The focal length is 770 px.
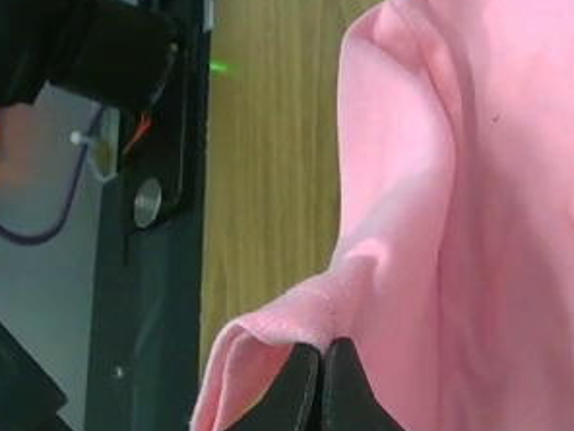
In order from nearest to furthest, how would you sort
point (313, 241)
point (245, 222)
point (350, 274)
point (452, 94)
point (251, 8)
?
point (350, 274), point (452, 94), point (313, 241), point (245, 222), point (251, 8)

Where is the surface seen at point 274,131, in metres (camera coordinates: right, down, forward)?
(-0.005, -0.041, 0.382)

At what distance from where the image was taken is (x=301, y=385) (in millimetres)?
116

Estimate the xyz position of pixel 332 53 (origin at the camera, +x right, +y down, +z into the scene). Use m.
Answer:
(0.022, -0.074, 0.357)

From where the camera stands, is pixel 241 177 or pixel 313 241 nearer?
pixel 313 241

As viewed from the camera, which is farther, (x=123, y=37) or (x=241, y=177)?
(x=123, y=37)

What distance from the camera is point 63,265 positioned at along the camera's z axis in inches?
21.36

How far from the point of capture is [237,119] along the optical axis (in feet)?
1.349

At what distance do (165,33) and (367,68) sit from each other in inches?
7.96

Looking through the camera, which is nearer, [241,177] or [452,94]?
[452,94]

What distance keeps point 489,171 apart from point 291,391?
0.171m

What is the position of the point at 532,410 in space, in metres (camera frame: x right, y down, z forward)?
(0.077, 0.061, 0.231)

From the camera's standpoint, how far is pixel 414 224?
0.662 feet

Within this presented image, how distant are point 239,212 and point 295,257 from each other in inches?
2.21

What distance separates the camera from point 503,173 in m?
0.260

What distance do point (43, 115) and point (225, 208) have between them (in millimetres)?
297

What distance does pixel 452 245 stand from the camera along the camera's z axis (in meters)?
0.266

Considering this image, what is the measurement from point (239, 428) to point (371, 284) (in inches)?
3.44

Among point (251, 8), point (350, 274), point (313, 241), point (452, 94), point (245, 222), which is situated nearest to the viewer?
point (350, 274)

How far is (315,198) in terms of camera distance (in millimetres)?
344

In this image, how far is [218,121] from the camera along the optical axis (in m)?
0.425

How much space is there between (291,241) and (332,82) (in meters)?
0.075

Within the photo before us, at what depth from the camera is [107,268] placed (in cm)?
48.6
